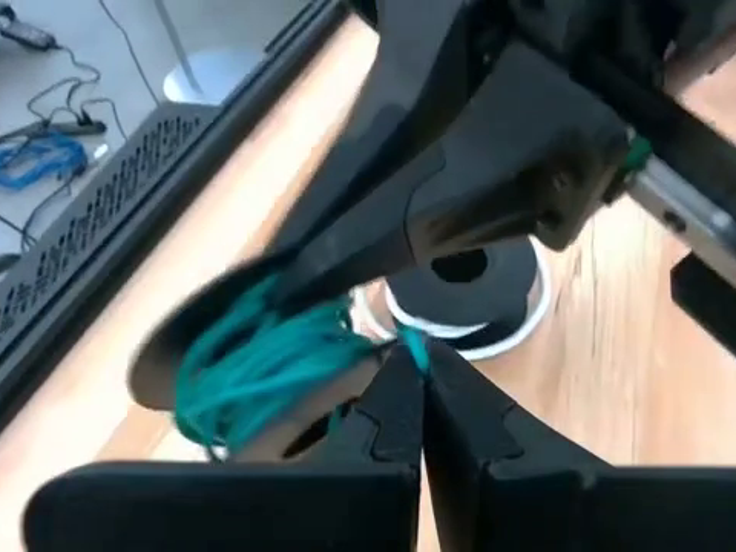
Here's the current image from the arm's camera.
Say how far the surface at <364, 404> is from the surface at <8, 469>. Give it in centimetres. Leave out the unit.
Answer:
23
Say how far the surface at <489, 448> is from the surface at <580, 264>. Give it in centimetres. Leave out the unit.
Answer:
22
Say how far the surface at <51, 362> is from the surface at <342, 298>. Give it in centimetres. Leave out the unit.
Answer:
20
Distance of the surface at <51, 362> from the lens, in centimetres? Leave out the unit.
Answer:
25
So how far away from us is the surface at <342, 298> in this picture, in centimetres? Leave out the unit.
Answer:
12
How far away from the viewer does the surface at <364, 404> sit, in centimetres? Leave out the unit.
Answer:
7
